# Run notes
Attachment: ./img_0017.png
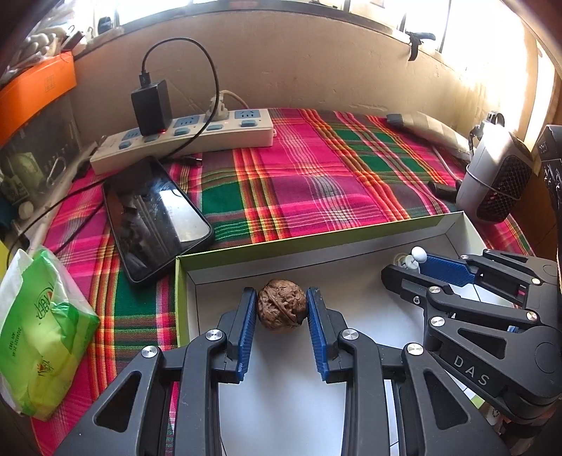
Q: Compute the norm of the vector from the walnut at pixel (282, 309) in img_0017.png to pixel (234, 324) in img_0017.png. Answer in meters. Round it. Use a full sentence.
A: Pixel (234, 324) in img_0017.png lies at a distance from the walnut at pixel (282, 309) in img_0017.png of about 0.03 meters.
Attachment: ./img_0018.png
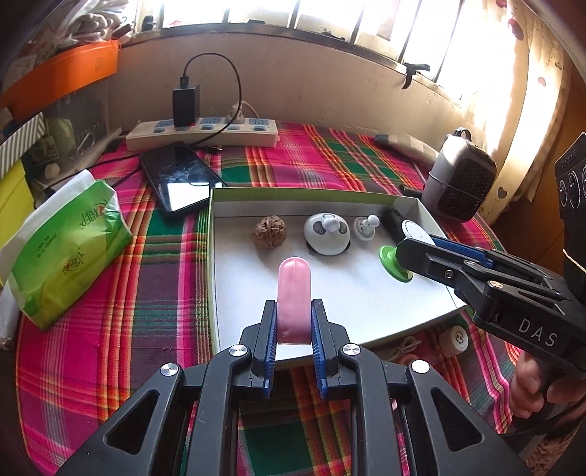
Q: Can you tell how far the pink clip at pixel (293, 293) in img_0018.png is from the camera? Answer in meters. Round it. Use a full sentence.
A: The photo places the pink clip at pixel (293, 293) in img_0018.png at a depth of 0.12 meters.
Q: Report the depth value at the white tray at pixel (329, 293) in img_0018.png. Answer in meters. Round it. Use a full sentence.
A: Looking through the camera, the white tray at pixel (329, 293) in img_0018.png is about 0.18 meters away.
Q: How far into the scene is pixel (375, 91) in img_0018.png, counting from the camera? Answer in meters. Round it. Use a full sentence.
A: Pixel (375, 91) in img_0018.png has a depth from the camera of 0.42 meters.
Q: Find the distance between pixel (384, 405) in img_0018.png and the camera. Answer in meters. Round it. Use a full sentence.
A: The distance from the camera to pixel (384, 405) in img_0018.png is 0.05 meters.
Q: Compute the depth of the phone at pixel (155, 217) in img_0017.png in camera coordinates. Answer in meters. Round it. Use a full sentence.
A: The phone at pixel (155, 217) in img_0017.png has a depth from the camera of 0.16 meters.
